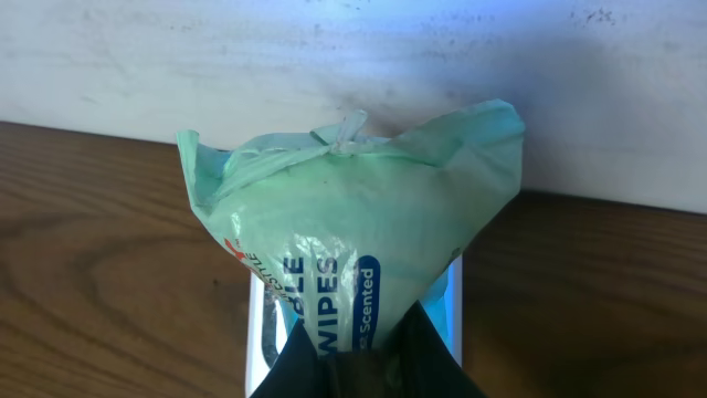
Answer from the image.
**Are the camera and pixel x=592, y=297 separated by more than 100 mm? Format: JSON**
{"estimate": true}

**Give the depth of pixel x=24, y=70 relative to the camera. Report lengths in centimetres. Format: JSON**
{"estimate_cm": 22.8}

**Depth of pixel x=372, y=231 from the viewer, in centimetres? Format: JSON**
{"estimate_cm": 7.0}

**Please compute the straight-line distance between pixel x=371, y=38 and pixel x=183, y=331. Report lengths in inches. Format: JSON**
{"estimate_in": 7.9}

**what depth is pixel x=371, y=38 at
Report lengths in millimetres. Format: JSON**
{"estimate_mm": 143}

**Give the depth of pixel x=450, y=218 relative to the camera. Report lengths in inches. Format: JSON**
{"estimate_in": 3.0}

